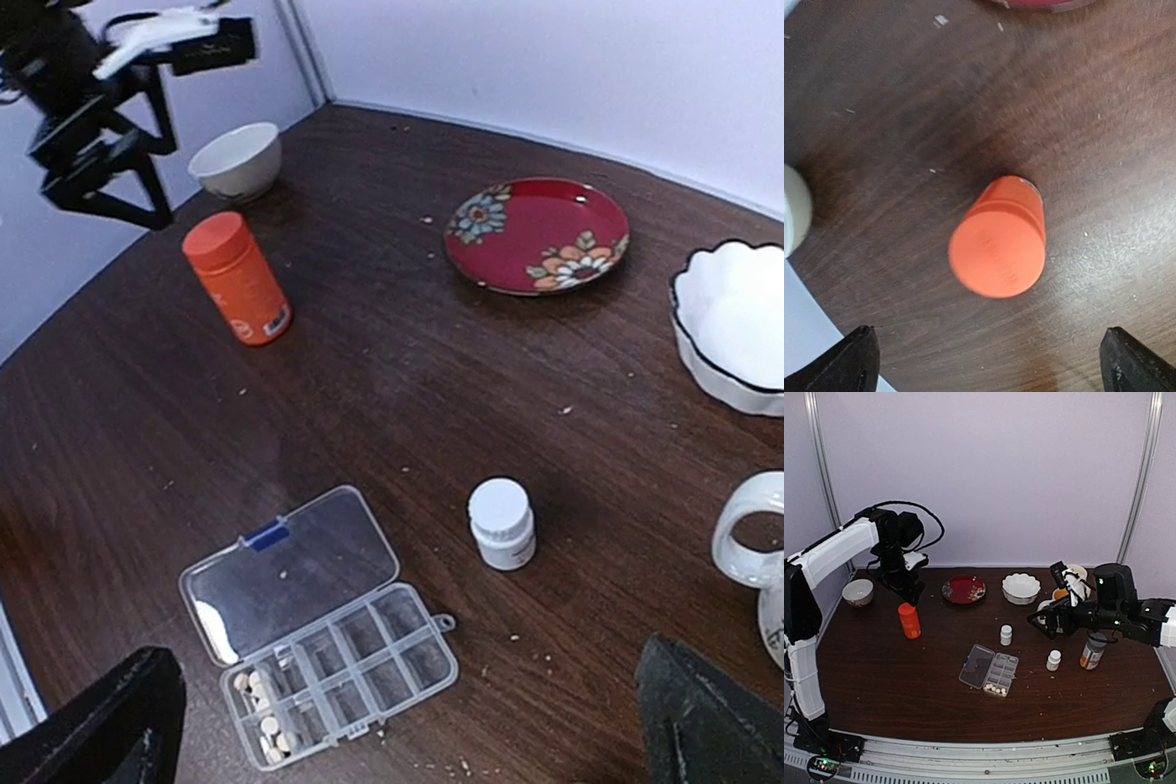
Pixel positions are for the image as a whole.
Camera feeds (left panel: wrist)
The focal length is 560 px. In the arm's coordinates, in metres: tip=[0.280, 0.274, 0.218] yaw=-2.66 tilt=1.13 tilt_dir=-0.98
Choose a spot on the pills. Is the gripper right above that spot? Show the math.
Pills: pixel (260, 708)
Going straight down, the gripper lands at: (503, 740)
Gap right in the image: about -0.137 m
Gap up in the image: about 0.021 m
Image right, in the arm's axes = (cos(yaw), sin(yaw)) = (cos(-2.66), sin(-2.66)) = (-0.886, -0.463)
Image up, in the arm's axes = (-sin(yaw), cos(yaw)) = (0.463, -0.886)
Move = gap right * image right + gap up * image up = -0.137 * (-0.886, -0.463) + 0.021 * (0.463, -0.886) = (0.131, 0.045) m
Goal = tip + move = (0.280, 0.274) + (0.131, 0.045) = (0.411, 0.319) m
Distance to move = sqrt(0.131^2 + 0.045^2) = 0.139 m
Lined up (within 0.02 m)? 0.139 >= 0.02, so no
